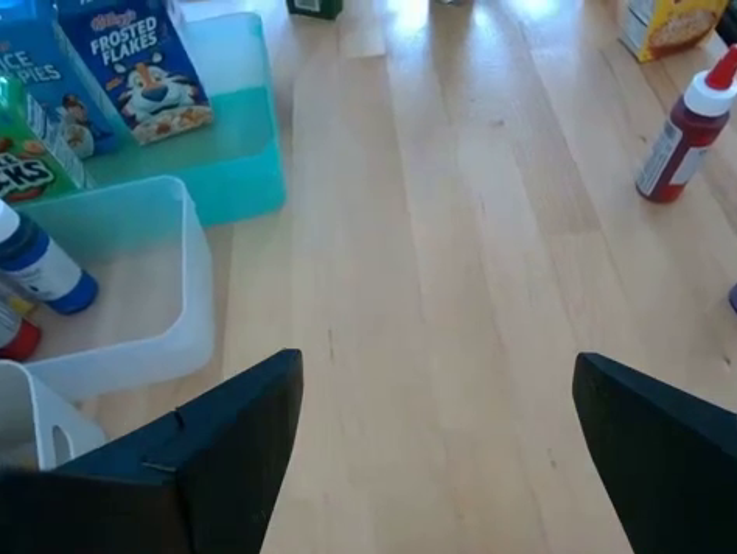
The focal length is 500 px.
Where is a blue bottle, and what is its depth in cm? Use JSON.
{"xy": [14, 243], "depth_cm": 30.4}
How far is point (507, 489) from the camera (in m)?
0.286
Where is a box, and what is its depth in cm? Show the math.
Position in the image: (663, 24)
Opposite edges: (622, 31), (709, 31)
Span in the image = 709 - 622 = 87 px
Physical span: about 7.7 cm
Distance = focal length * physical span / span in the image = 500 * 7.7 / 87 = 44.3 cm
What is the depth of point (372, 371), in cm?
33.0
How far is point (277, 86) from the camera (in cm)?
49.1
